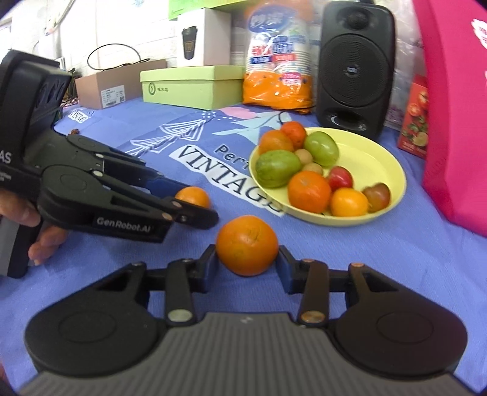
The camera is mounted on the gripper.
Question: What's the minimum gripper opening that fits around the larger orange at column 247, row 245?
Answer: That'd be about 3.5 centimeters.

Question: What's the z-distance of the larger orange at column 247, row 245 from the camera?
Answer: Roughly 11.7 centimeters from the viewpoint.

